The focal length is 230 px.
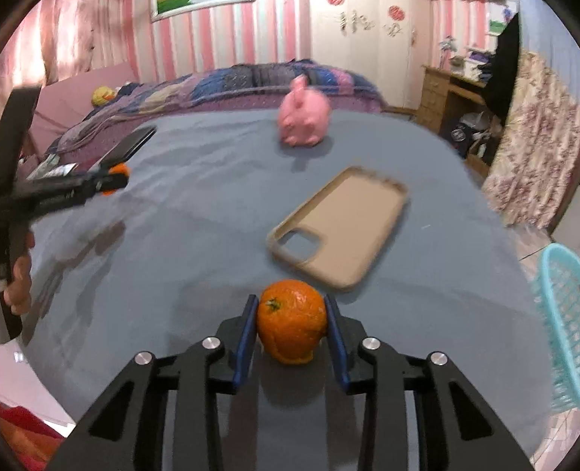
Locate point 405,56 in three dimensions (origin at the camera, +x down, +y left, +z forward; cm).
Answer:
(-216.5, -138.3, 189.3)

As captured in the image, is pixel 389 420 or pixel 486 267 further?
pixel 486 267

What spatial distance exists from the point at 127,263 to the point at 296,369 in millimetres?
165

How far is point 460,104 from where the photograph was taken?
58.11 inches

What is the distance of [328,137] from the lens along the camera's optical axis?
32.8 centimetres

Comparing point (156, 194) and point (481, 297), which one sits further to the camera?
point (156, 194)

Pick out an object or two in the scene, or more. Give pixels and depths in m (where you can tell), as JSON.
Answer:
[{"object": "teal mesh basket", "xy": [567, 331]}, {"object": "tan phone case", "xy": [341, 226], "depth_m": 0.189}, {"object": "green stem", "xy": [273, 304], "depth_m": 0.104}]

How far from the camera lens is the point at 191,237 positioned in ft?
0.61

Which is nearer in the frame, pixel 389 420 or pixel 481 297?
pixel 389 420

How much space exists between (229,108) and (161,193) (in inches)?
38.64

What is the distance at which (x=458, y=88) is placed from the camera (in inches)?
51.05

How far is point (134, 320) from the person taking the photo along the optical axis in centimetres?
13.1

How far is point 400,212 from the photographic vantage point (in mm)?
202

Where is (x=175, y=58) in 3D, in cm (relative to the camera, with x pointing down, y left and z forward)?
(-227.8, 145.5, 203.5)

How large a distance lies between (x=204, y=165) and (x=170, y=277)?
0.575ft

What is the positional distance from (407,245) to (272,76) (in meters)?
1.17

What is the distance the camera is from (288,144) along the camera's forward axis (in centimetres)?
30.8

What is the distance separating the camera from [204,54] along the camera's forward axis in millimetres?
2105
